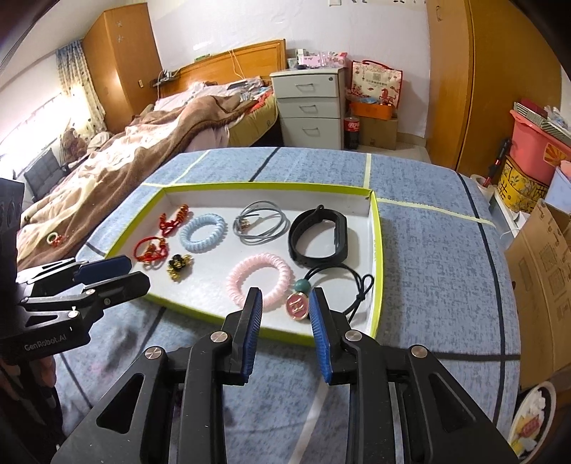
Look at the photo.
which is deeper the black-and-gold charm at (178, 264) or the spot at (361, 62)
spot at (361, 62)

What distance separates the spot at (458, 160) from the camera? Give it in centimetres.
69.1

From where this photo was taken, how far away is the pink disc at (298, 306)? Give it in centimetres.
15.6

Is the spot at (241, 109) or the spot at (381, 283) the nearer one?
spot at (381, 283)

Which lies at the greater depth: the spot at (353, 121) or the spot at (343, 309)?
spot at (353, 121)

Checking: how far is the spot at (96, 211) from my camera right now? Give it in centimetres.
47.0

